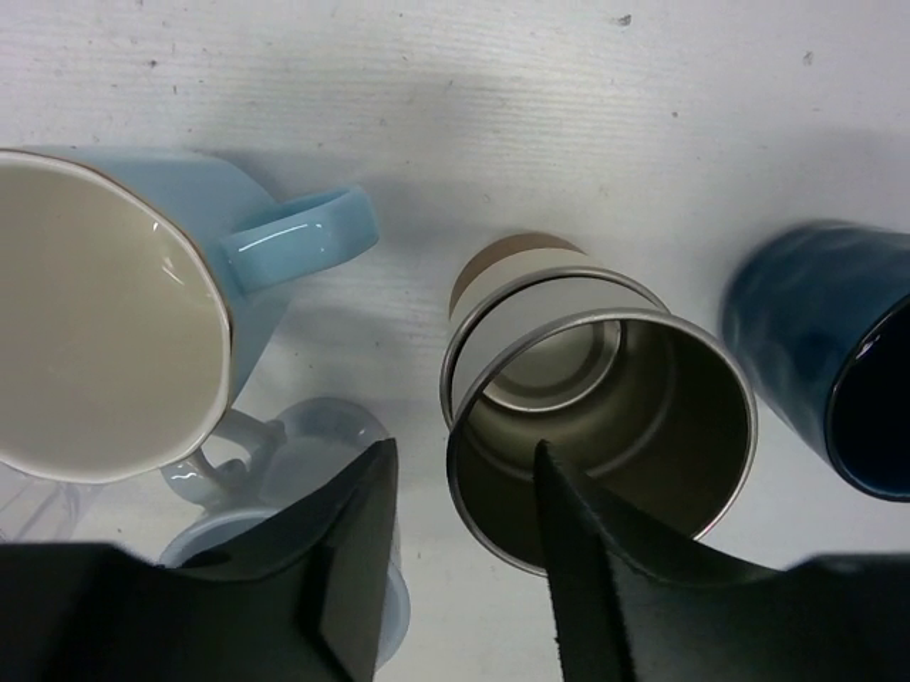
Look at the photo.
| the dark blue mug at pixel (x=816, y=306) forward distance from tips along the tool axis | 2 inches |
| distance from fingertips to the light blue mug at pixel (x=105, y=247) | 5 inches |
| L/R of the dark blue mug at pixel (x=816, y=306) w.r.t. gripper | Right |
